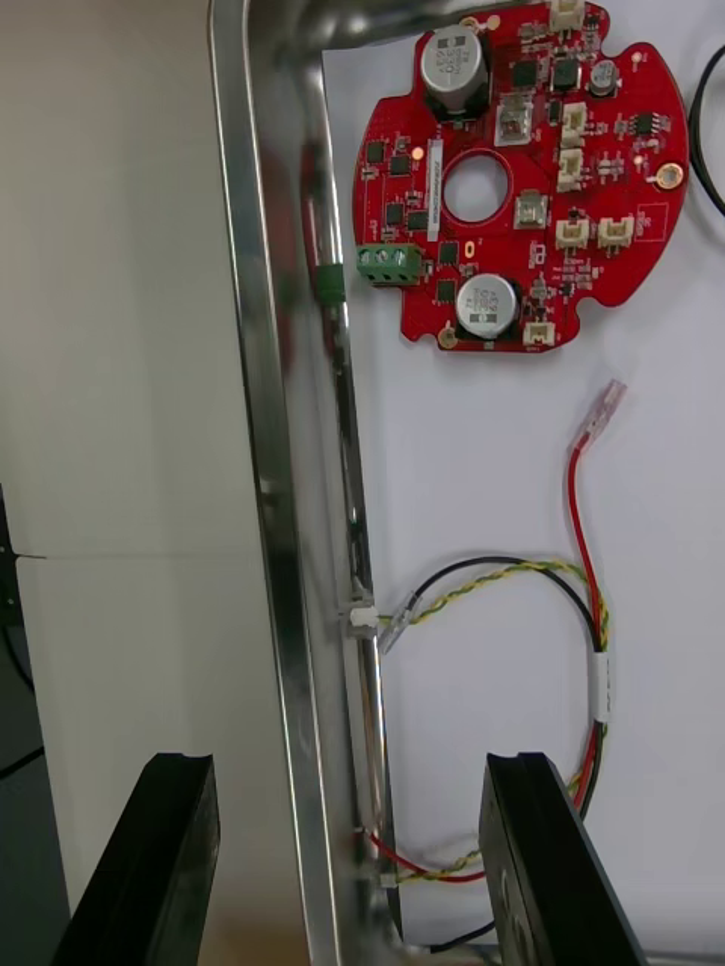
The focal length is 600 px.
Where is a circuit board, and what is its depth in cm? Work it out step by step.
Location: (595, 169)
Endpoints: (355, 176), (686, 176)
Apparent size = 686 − 355 = 331 px
Physical size ≈ 9.0 cm
Depth = focal length × physical size ÷ apparent size = 600 × 9.0 ÷ 331 = 16.3 cm
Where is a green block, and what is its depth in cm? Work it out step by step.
Location: (373, 263)
Endpoints: (357, 265), (422, 265)
Apparent size = 422 − 357 = 65 px
Physical size ≈ 1.9 cm
Depth = focal length × physical size ÷ apparent size = 600 × 1.9 ÷ 65 = 17.5 cm
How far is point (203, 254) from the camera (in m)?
0.19
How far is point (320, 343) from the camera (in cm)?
18.3
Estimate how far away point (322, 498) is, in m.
0.18
